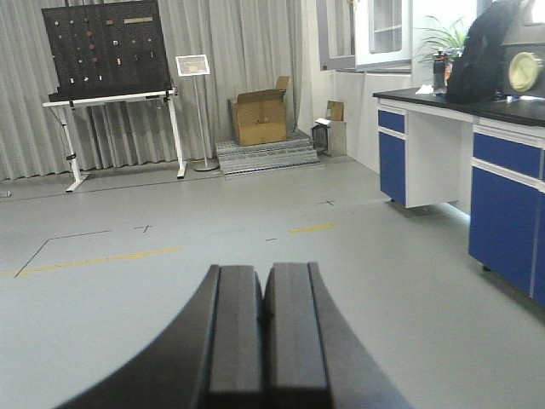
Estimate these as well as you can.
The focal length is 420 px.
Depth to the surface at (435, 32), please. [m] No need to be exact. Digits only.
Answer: 2.69
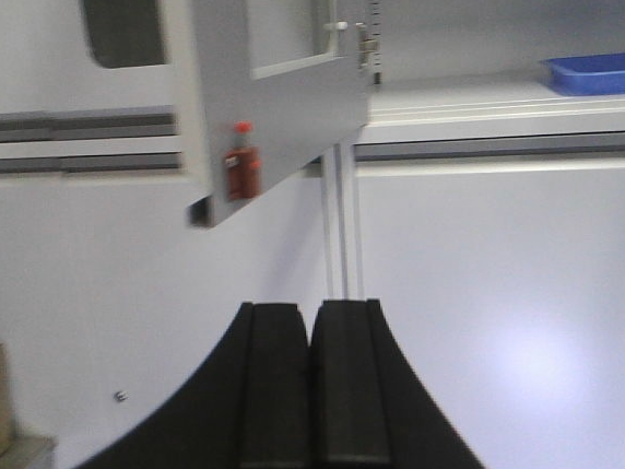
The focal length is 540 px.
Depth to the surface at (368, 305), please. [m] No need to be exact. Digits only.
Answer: 0.11
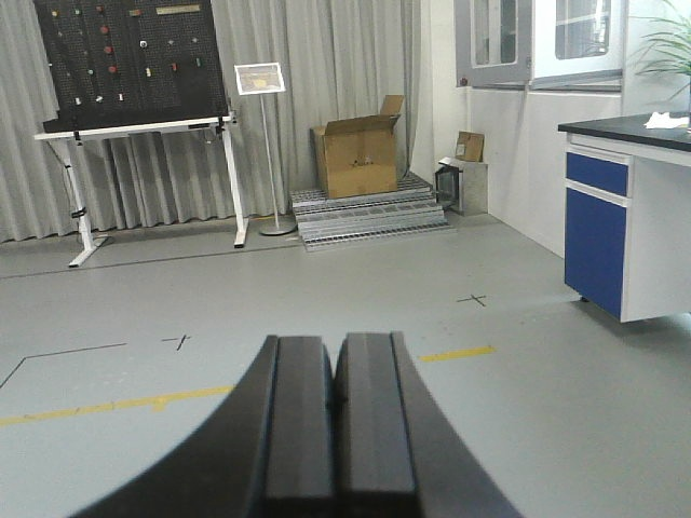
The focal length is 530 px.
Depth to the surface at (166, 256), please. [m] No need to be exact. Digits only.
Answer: 3.41
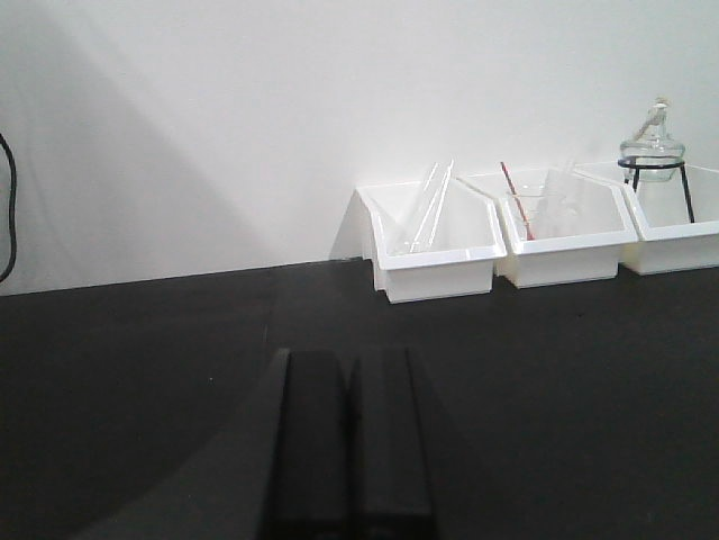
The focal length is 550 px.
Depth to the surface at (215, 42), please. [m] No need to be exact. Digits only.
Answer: 0.78
